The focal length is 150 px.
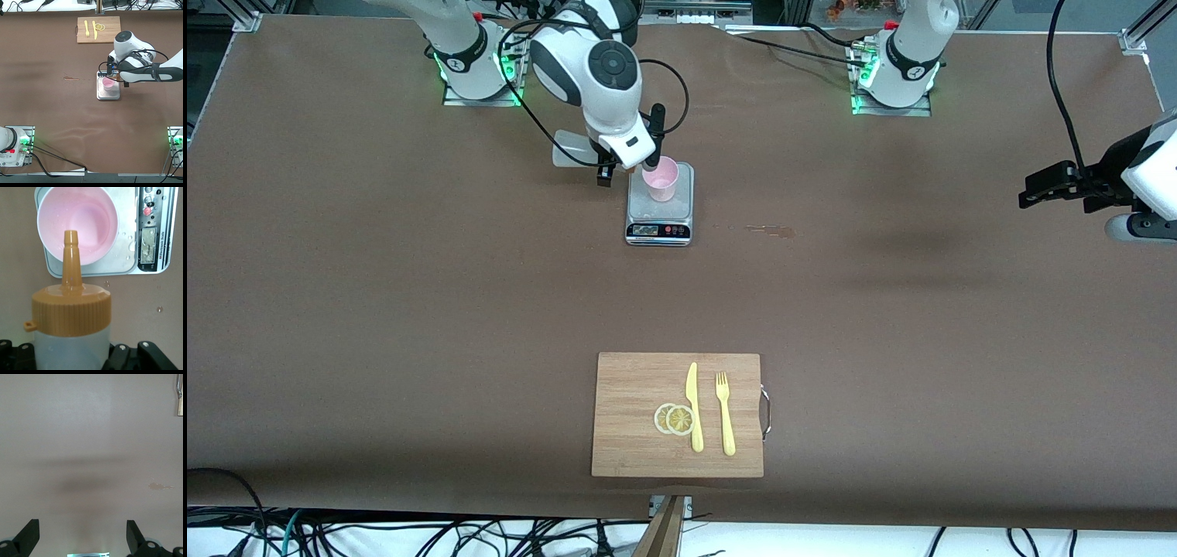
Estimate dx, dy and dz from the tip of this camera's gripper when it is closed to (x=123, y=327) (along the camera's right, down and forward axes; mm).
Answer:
(81, 41, 144)

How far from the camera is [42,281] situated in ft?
0.964

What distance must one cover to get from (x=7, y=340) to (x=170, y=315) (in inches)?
11.17

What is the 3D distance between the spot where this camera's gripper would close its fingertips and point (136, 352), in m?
0.074

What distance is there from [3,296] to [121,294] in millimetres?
252

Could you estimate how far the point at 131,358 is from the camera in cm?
9.9

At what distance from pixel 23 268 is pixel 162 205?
0.262m

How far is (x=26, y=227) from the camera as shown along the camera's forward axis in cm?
26.1

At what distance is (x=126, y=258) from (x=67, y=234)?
0.125 metres

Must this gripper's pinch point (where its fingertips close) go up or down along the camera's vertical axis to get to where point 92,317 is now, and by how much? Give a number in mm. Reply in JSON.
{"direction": "up", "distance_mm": 36}

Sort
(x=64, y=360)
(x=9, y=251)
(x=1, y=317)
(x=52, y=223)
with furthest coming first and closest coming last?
(x=1, y=317)
(x=9, y=251)
(x=52, y=223)
(x=64, y=360)

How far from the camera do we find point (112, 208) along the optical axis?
0.145 meters

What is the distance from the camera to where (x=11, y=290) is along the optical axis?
1.013ft

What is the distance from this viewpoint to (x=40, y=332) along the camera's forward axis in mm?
84

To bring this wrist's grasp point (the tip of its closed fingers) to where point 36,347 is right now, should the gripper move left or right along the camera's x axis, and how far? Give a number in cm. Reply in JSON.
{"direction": "left", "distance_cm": 2.0}

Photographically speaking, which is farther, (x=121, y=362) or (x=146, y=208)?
(x=146, y=208)

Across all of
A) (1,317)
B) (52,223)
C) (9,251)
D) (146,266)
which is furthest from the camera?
(1,317)

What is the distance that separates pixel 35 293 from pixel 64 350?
24.7 centimetres

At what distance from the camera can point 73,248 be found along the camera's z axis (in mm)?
118

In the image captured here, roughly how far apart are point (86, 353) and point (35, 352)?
3.3cm

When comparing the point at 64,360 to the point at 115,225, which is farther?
the point at 115,225

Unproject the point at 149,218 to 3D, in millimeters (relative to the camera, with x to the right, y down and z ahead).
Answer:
(86, -88, 217)

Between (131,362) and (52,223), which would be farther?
(52,223)

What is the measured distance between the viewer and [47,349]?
82mm

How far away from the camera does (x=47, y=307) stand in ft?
0.262

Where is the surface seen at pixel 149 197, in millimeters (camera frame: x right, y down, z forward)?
(82, -115, 208)

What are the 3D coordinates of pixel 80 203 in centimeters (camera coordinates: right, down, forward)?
(-1.3, -8.8, 17.3)
